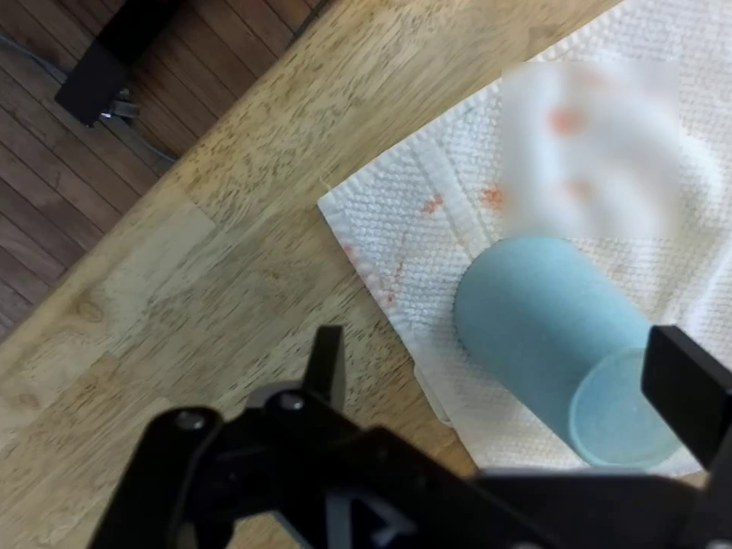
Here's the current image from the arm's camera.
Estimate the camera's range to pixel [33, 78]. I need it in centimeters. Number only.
114.8
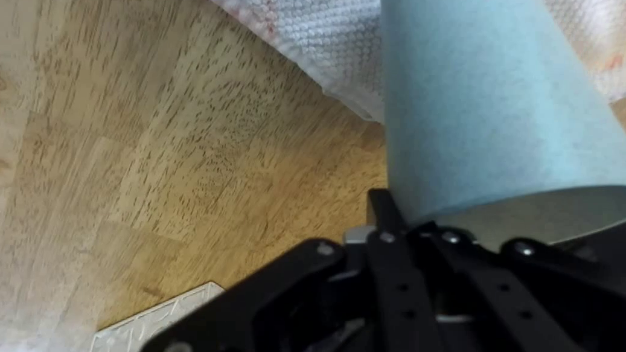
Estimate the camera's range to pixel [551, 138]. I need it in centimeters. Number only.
11.4
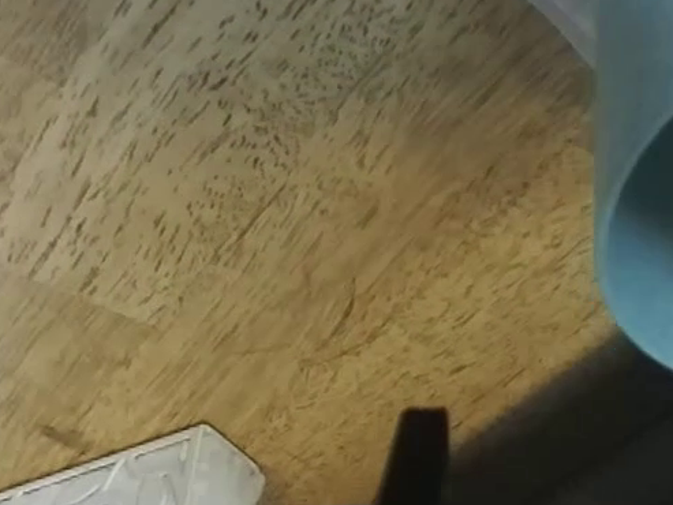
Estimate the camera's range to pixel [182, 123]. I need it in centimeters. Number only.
31.9
